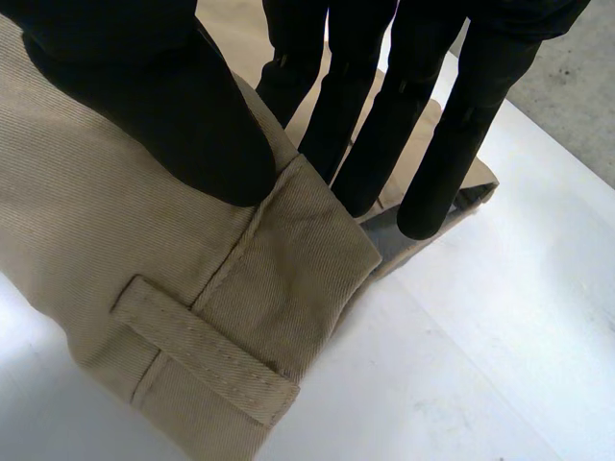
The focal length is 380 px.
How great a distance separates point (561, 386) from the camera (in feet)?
0.730

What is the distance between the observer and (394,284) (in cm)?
21.3

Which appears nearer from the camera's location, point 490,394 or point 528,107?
point 490,394

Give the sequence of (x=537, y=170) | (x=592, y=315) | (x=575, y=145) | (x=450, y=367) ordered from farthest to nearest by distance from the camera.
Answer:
(x=575, y=145) > (x=537, y=170) > (x=592, y=315) > (x=450, y=367)

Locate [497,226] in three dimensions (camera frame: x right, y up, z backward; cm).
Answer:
(15.9, 0.1, -31.1)

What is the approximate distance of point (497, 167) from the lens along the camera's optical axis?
393mm

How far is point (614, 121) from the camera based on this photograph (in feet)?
1.797

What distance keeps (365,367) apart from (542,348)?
14.0 cm

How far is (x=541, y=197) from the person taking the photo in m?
0.400

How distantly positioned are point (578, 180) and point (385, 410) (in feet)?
1.658

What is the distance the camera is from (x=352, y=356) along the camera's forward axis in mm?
172

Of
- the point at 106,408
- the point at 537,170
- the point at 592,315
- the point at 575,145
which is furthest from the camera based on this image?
the point at 575,145

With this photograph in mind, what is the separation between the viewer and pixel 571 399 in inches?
8.63

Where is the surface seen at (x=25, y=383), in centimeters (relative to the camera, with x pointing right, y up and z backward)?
(-9.1, -5.1, -12.3)

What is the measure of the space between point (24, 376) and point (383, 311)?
0.501ft

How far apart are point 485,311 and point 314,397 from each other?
5.37 inches

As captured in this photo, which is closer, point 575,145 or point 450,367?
point 450,367

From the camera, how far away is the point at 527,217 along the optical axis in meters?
0.348

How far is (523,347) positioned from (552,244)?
152 millimetres

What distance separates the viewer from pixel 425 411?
0.559 feet

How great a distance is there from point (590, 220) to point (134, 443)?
495 millimetres

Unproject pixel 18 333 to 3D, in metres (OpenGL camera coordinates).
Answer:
(-0.098, -0.037, -0.129)

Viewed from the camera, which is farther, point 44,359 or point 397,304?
point 397,304
